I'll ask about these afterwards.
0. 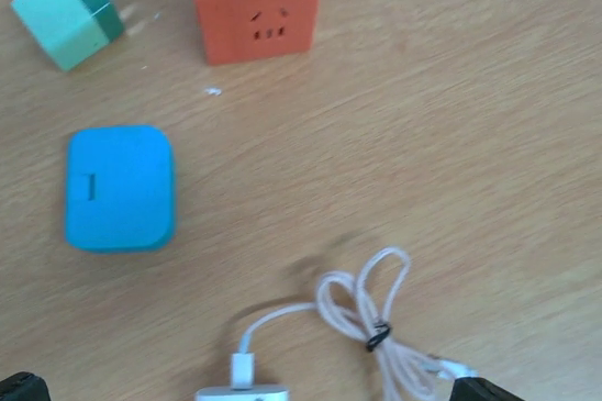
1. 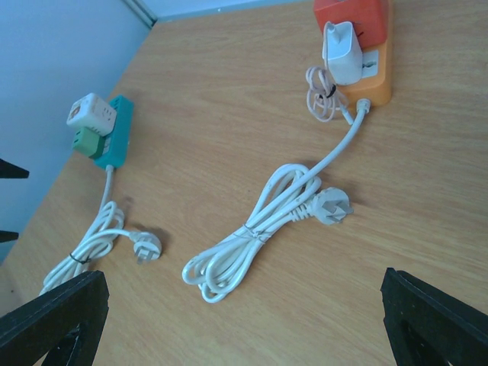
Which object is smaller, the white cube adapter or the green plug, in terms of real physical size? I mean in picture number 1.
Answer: green plug
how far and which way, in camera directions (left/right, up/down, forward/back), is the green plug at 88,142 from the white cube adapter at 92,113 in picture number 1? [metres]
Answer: left by 0.009, then down by 0.049, then forward by 0.005
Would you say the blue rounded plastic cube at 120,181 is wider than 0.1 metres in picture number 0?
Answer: no
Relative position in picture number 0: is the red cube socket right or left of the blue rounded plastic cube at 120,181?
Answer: right
